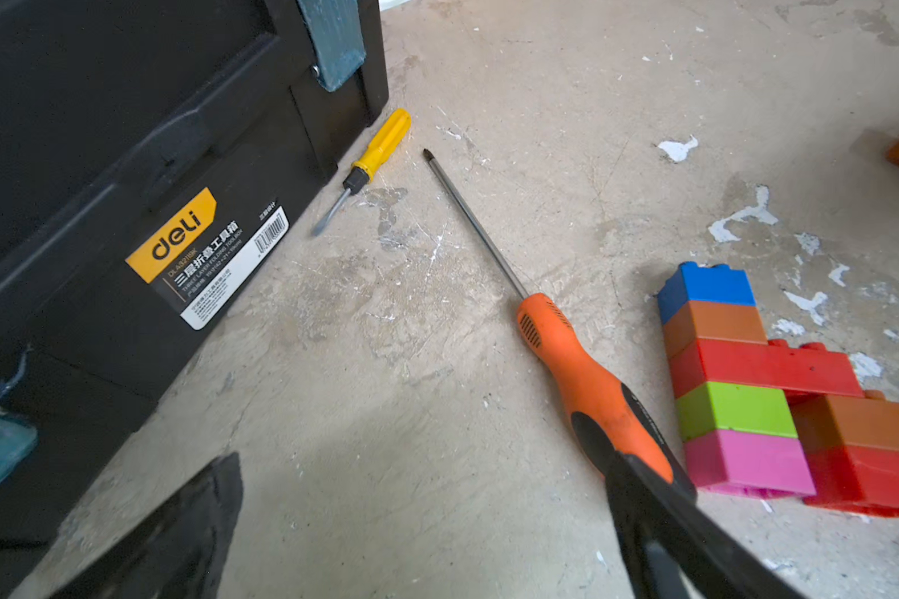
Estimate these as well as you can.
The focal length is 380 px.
To focus on the screwdriver at <384, 142> instead of the long blue brick at <708, 284>, should a photographer set the lens nearer or farther?
Farther.

Someone ordered these by distance from the lens, farthest first: the long blue brick at <708, 284>, then the screwdriver at <384, 142>. Is that wrong or correct?
Wrong.

If you stood in front of the camera facing into its lens, which hand would be on the side of the long blue brick at <708, 284>: left or right?
Left.

Should a rope on the long blue brick at <708, 284> be pulled rightwards to centre it in the frame?
No.

